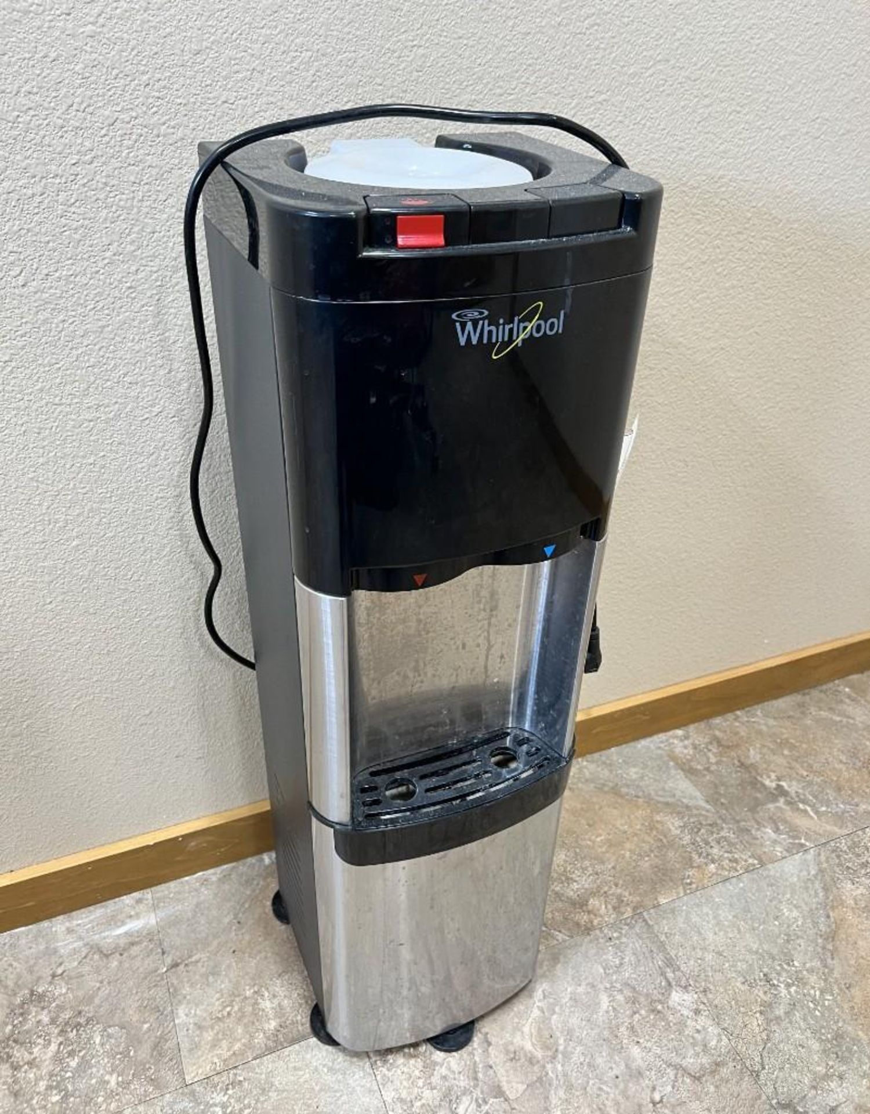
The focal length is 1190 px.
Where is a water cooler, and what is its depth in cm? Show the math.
Location: (420, 534)
Endpoints: (406, 1042), (434, 112)
Span in the image = sqrt((434 - 406)^2 + (1042 - 112)^2) = 930 px
Physical span ≈ 96.7 cm
Depth = focal length * physical span / span in the image = 1190 * 96.7 / 930 = 123.7 cm
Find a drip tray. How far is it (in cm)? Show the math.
Location: (451, 779)
Endpoints: (353, 806), (558, 752)
Span in the image = sqrt((558 - 353)^2 + (806 - 752)^2) = 212 px
Physical span ≈ 25.7 cm
Depth = focal length * physical span / span in the image = 1190 * 25.7 / 212 = 144.3 cm
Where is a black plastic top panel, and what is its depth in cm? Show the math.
Location: (474, 223)
Endpoints: (210, 220), (654, 226)
Span in the image = sqrt((654 - 210)^2 + (226 - 220)^2) = 444 px
Physical span ≈ 40.3 cm
Depth = focal length * physical span / span in the image = 1190 * 40.3 / 444 = 108.0 cm
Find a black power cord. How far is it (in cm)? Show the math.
Location: (193, 261)
Endpoints: (206, 626), (416, 105)
Span in the image = sqrt((416 - 206)^2 + (626 - 105)^2) = 562 px
Physical span ≈ 58.7 cm
Depth = focal length * physical span / span in the image = 1190 * 58.7 / 562 = 124.3 cm
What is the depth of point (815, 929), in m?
1.891
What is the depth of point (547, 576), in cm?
141.7
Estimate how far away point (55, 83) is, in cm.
127.5
